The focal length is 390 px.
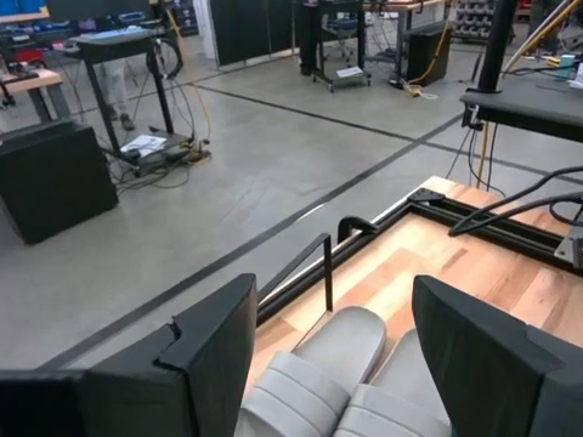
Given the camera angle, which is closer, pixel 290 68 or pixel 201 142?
pixel 201 142

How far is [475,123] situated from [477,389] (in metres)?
1.17

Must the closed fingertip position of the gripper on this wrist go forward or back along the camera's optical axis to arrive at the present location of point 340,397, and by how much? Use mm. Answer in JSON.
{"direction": "forward", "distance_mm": 302}

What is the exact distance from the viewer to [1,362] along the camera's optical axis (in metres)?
1.72

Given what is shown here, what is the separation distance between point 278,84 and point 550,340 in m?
5.26

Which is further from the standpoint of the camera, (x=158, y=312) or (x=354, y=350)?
(x=158, y=312)

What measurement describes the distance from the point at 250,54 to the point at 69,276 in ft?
14.38

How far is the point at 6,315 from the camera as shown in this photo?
1.97 m

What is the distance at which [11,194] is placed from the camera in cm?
227.2

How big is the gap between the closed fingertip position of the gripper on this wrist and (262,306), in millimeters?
530

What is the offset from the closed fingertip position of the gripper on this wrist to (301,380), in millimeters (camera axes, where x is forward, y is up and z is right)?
(303, -151, -1)

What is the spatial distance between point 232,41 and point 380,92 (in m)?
2.28

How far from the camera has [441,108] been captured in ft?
12.82

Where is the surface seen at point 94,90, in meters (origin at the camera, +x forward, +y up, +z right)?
(2.880, 0.931, -1.433)

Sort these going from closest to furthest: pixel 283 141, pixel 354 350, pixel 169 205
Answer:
pixel 354 350
pixel 169 205
pixel 283 141

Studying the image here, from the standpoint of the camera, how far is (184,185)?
2.98 metres

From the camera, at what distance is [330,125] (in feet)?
12.28

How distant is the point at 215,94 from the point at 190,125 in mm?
1177

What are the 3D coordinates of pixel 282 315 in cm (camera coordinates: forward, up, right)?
(62.7, -15.4, -1.4)

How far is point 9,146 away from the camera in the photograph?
89.41 inches

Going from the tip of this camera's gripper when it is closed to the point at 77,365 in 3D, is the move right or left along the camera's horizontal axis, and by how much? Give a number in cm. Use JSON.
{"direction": "left", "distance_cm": 92.6}

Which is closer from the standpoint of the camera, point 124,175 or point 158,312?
point 158,312

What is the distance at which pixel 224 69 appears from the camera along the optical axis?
18.320 feet

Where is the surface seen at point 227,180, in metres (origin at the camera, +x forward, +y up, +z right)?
(2.987, 0.288, -0.479)

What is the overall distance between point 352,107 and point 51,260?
3071mm

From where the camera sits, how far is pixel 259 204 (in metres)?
2.67

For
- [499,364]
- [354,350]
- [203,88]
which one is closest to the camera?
[499,364]
